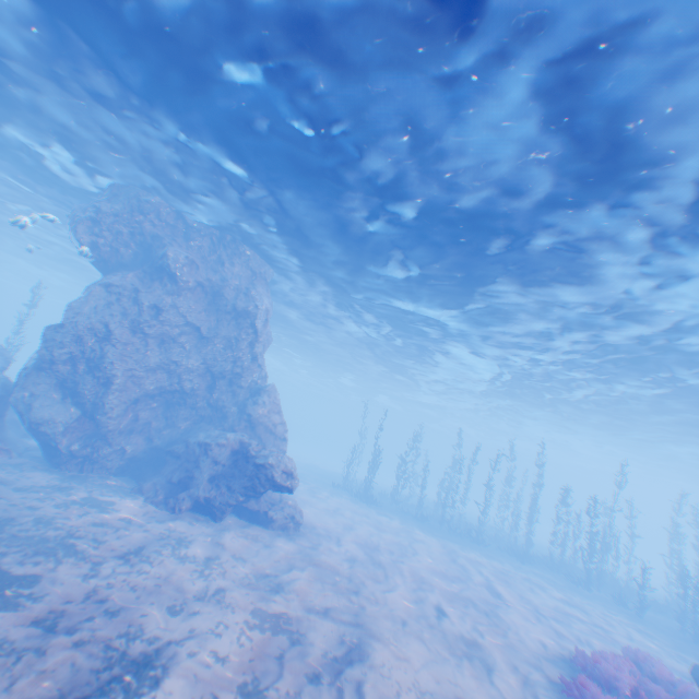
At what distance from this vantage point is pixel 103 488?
12891 mm

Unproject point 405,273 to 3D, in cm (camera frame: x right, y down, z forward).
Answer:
(277, -374, 1722)

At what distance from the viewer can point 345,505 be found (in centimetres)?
2411

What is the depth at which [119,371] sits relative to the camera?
14.5 m

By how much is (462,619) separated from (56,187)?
93.5 feet

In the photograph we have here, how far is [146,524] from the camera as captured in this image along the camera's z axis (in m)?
11.0

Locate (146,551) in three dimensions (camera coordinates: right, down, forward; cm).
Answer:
(-545, 542, 941)

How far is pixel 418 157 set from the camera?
10.4 metres

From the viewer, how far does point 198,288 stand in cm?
1752

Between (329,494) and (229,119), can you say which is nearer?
(229,119)

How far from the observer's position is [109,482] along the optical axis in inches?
543

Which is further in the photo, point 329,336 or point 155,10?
point 329,336

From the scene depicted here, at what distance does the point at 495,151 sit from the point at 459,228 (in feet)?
11.7

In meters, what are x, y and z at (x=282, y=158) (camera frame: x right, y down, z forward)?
(-2.33, -6.62, 12.15)

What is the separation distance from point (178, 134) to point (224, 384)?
1078 cm

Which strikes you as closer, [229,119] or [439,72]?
[439,72]

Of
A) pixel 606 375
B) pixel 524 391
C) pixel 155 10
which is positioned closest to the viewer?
pixel 155 10

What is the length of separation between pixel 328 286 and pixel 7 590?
1812 centimetres

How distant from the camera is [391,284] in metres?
18.8

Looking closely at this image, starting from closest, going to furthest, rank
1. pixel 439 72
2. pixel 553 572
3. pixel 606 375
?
1. pixel 439 72
2. pixel 606 375
3. pixel 553 572

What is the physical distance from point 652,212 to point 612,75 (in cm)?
449

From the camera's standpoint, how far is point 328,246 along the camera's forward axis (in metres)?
17.0

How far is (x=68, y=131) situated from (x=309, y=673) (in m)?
20.2
